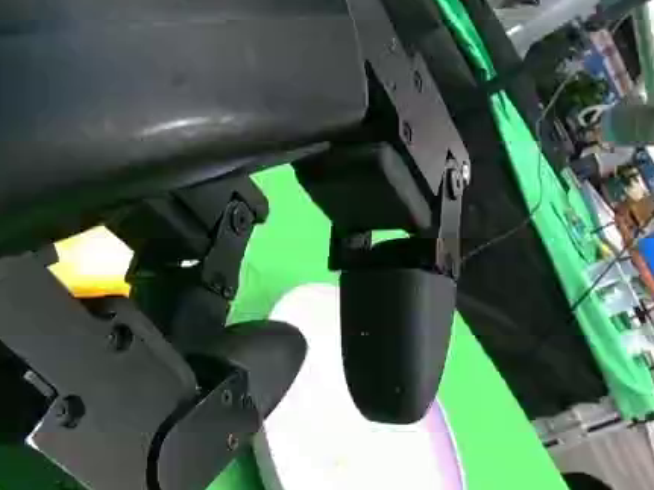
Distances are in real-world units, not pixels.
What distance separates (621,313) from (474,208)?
367mm

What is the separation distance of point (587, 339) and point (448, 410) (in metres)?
0.56

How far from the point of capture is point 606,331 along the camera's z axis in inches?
38.14

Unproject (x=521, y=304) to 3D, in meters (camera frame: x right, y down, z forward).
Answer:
(0.327, 0.100, 0.980)

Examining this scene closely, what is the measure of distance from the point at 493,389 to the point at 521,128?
67.9 centimetres

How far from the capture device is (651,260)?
107.0cm

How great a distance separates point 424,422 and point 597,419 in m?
0.73

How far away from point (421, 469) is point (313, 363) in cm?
11.0

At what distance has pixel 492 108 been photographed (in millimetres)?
967

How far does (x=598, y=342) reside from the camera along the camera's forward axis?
37.72 inches

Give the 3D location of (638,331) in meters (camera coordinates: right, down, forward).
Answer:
(0.581, 0.161, 1.062)

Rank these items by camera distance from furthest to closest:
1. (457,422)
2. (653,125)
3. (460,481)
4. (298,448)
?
(653,125), (457,422), (460,481), (298,448)

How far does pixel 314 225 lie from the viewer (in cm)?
47.6

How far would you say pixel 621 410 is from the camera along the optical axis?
969 millimetres

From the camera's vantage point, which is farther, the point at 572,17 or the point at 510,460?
the point at 572,17

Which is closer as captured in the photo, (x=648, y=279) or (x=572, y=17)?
(x=648, y=279)

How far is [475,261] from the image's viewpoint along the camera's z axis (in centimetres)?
98.2

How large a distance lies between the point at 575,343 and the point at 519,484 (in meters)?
0.49

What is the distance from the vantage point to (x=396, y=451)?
1.268 ft

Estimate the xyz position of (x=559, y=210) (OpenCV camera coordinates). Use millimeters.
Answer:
(425, -65, 1071)

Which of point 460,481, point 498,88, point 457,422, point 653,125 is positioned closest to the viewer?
point 460,481

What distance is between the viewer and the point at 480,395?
1.932 feet

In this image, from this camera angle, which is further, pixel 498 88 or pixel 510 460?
pixel 498 88
